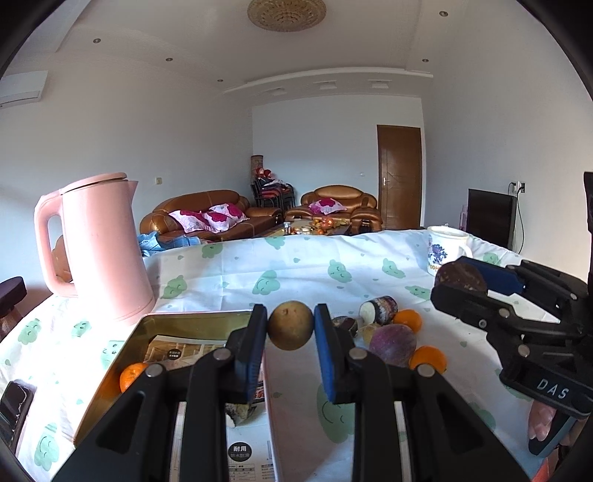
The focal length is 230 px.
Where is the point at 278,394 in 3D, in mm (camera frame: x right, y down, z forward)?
(-11, 134, 186)

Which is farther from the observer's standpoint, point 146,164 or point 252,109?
point 252,109

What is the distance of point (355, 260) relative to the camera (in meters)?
0.47

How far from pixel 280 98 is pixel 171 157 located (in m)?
2.73

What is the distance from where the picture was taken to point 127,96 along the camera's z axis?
1685mm

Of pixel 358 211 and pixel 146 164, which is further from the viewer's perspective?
pixel 358 211

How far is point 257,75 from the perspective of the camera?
2943mm

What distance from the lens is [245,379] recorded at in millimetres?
70

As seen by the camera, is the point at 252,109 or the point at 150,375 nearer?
the point at 150,375

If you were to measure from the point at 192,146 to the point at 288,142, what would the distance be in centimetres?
206.6

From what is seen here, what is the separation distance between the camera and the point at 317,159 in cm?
420.2

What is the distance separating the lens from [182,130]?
8.805ft

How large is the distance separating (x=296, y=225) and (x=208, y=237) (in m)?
0.91

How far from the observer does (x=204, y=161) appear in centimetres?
325.1

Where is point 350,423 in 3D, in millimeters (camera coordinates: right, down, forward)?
(50, 143, 147)

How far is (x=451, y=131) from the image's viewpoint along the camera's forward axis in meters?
2.19

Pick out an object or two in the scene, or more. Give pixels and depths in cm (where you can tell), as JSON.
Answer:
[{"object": "orange", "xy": [131, 375]}, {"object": "open tin box", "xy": [193, 320], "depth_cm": 24.5}, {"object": "tabletop", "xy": [297, 267], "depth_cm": 44.8}, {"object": "small round brown fruit", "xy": [290, 325], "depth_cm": 11.1}, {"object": "pink kettle", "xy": [100, 248], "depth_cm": 23.7}]

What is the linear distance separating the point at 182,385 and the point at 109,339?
0.955ft
